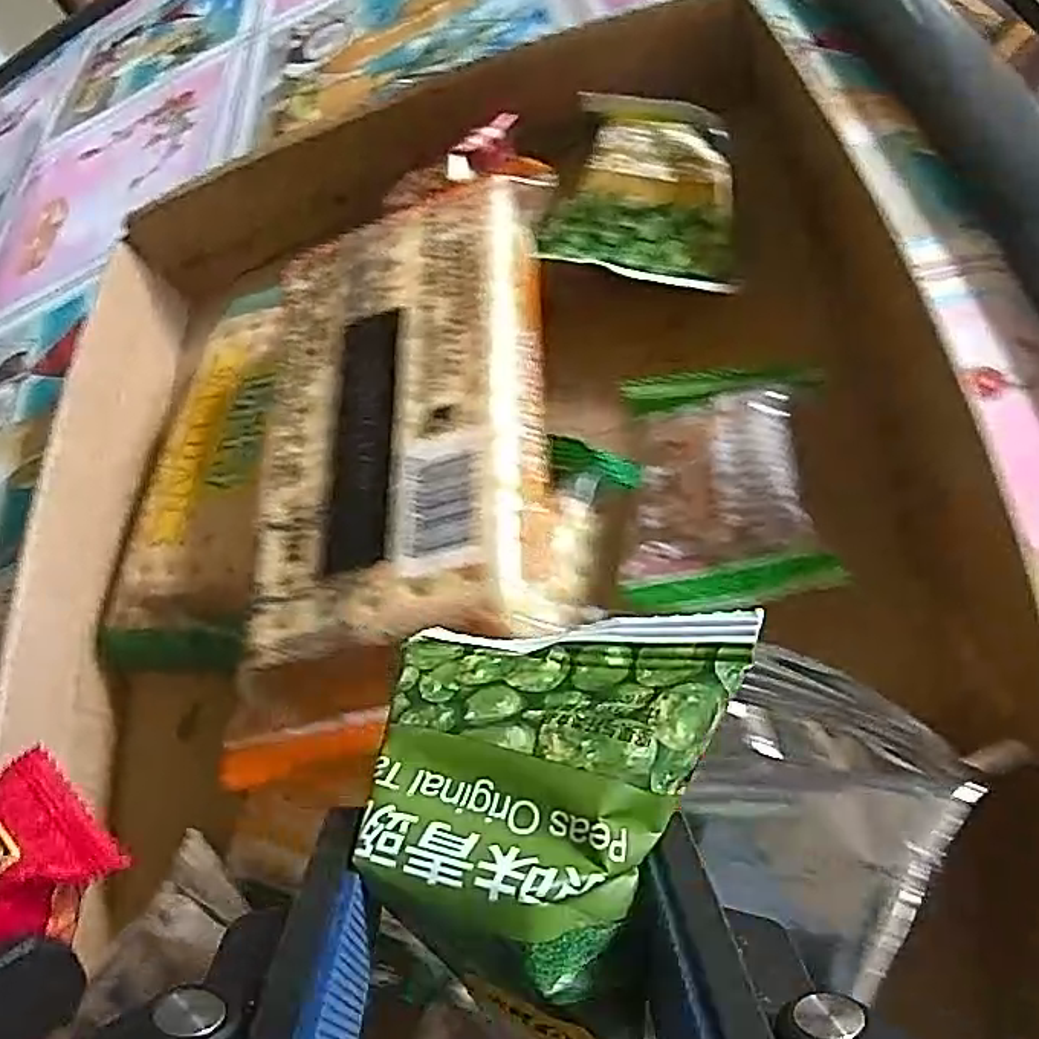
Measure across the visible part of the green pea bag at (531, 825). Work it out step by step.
True span ≈ 4.9 cm
Opposite edges: (484, 1003), (585, 627)
Span in pixels = √((585 − 484)² + (1003 − 627)²) = 389 px
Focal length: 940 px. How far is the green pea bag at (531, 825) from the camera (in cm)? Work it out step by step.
Depth = focal length × true span ÷ span in pixels = 940 × 4.9 ÷ 389 = 11.8 cm
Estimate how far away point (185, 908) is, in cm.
15.5
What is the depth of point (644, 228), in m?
0.201
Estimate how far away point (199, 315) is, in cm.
28.7
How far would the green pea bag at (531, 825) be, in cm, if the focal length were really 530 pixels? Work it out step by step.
Depth = focal length × true span ÷ span in pixels = 530 × 4.9 ÷ 389 = 6.7 cm
